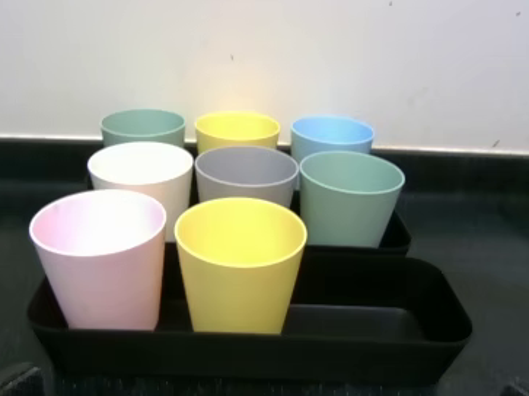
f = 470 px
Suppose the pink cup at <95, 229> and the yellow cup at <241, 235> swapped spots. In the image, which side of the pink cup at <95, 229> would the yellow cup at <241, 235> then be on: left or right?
left
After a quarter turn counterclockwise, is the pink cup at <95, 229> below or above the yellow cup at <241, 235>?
below
